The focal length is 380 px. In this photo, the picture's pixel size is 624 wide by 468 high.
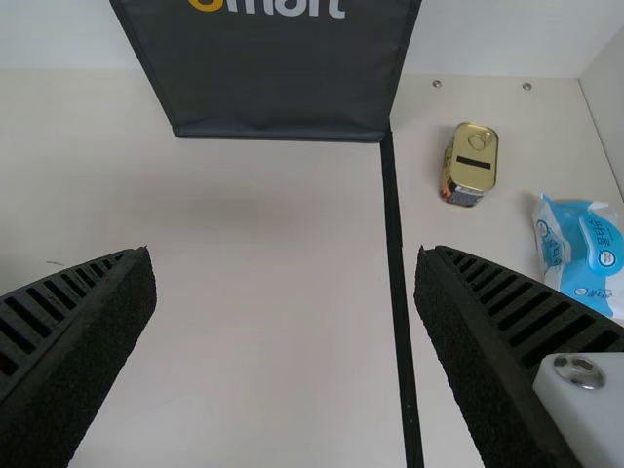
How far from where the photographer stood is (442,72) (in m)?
0.595

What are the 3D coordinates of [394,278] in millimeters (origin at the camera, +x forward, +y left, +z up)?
(456, -97, -53)

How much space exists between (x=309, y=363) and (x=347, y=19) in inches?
14.01

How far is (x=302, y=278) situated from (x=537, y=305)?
379 mm

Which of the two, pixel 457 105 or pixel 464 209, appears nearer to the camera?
pixel 464 209

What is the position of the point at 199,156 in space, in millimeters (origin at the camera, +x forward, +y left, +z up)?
(522, 155, 105)

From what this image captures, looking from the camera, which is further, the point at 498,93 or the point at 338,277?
the point at 498,93

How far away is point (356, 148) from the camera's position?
20.98 inches

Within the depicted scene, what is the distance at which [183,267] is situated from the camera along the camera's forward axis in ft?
1.496

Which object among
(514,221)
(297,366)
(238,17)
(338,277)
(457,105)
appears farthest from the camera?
(457,105)

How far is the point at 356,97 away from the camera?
18.41 inches

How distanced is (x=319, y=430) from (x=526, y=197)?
1.283 ft

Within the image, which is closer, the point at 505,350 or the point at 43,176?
the point at 505,350

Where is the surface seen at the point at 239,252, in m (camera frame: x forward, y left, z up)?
(0.466, 0.089, -0.022)

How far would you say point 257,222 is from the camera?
0.482 metres

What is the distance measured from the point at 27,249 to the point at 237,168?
274mm

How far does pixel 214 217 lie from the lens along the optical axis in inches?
19.05

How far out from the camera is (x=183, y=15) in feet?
1.221

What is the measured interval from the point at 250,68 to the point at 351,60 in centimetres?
11.4

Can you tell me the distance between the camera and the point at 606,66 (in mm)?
543

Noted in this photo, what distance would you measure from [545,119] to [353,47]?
1.127ft

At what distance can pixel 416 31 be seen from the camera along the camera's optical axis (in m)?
0.531

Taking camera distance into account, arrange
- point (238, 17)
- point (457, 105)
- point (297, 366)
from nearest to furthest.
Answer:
1. point (238, 17)
2. point (297, 366)
3. point (457, 105)
